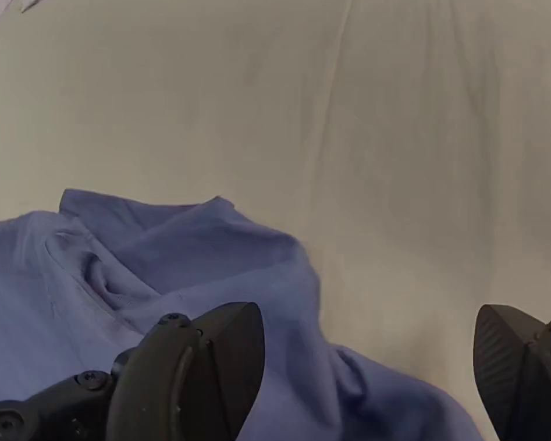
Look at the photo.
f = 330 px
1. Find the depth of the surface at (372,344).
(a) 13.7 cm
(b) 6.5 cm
a
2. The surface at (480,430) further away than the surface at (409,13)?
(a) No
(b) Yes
a
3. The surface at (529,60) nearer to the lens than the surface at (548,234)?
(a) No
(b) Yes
a
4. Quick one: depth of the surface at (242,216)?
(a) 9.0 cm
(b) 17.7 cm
b
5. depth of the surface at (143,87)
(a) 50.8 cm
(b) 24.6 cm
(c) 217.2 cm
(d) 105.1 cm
b
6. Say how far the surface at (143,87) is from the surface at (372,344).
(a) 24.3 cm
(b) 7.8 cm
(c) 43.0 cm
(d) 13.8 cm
a
